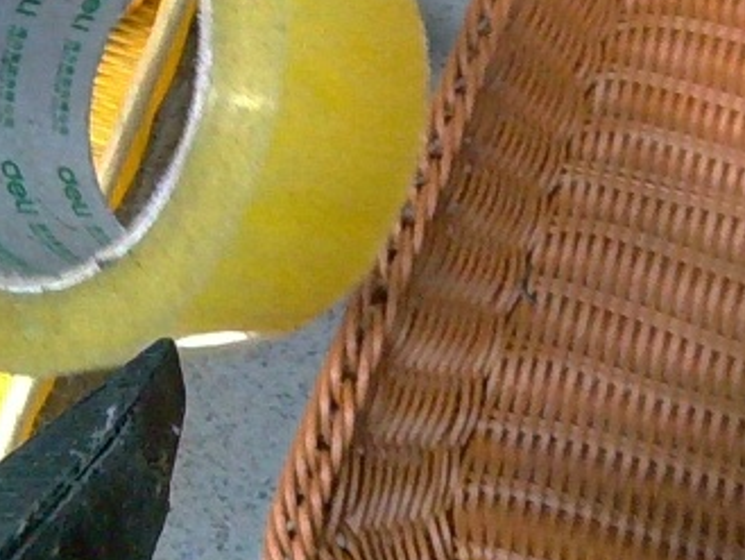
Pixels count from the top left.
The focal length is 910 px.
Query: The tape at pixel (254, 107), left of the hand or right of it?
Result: left
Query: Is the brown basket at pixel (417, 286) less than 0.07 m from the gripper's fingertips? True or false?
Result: false
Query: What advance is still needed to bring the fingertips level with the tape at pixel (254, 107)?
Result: 5.1 cm
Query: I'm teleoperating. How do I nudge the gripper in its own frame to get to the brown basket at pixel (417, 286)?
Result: left: 2.2 cm / down: 10.0 cm / forward: 14.2 cm
